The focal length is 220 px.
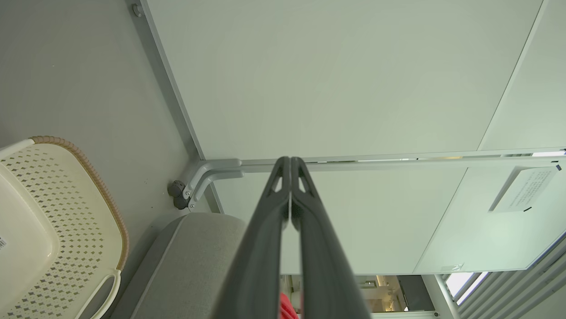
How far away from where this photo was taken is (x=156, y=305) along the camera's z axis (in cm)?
51.2

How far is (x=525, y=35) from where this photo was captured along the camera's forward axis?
592 mm

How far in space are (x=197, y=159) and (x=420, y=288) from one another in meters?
4.593

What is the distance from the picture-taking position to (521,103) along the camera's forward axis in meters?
0.723

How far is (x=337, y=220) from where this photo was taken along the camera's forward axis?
1.178 metres

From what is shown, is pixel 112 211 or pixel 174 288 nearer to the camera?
pixel 112 211

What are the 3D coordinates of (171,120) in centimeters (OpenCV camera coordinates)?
(-43.5, -15.4, 86.6)

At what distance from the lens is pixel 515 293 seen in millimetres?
2207

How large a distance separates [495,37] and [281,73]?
25.28 inches

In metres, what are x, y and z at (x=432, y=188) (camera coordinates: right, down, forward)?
(0.686, 0.133, 1.006)

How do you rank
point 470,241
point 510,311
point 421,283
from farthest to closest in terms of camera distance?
1. point 421,283
2. point 510,311
3. point 470,241

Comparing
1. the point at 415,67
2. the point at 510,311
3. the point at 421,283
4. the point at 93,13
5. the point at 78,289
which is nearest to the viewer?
the point at 78,289

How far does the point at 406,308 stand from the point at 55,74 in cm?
496.1

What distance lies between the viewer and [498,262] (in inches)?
53.49

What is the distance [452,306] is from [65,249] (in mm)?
4419

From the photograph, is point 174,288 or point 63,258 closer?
point 63,258

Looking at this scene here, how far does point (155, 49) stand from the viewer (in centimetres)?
74.4

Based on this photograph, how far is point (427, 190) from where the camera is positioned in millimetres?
1015

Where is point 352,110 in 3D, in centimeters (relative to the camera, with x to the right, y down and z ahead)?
(25.0, -17.6, 79.0)

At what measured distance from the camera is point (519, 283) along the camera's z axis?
217.8 cm

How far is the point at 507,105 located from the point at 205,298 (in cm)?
111.5

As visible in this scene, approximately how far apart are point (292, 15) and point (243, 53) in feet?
0.611

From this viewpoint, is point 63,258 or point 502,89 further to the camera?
point 502,89
